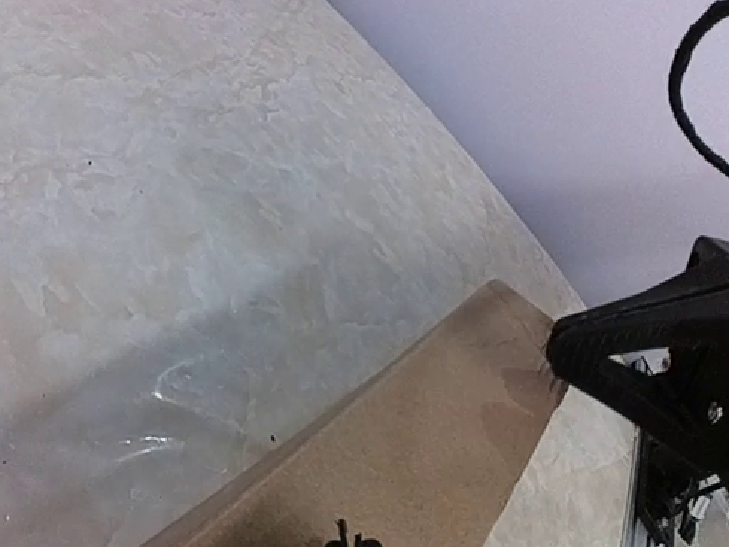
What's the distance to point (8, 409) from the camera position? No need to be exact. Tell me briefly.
The depth is 15 cm.
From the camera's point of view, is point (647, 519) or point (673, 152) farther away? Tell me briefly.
Point (673, 152) is further.
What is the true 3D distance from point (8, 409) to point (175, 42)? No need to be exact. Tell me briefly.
It's about 30 cm.
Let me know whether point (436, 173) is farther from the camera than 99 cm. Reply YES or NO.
NO
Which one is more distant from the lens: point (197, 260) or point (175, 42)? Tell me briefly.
I think point (175, 42).
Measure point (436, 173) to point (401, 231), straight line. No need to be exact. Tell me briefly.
Around 14 cm.
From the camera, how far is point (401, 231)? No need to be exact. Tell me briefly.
Point (401, 231) sits about 40 cm away.
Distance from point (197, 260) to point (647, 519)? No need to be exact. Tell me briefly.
They're about 44 cm apart.
